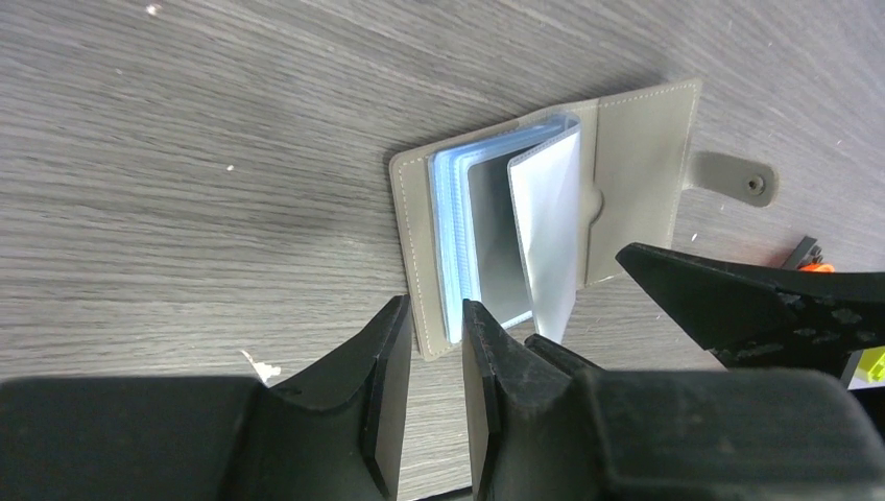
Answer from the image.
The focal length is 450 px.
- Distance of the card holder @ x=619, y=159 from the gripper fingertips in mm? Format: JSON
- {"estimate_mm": 140}
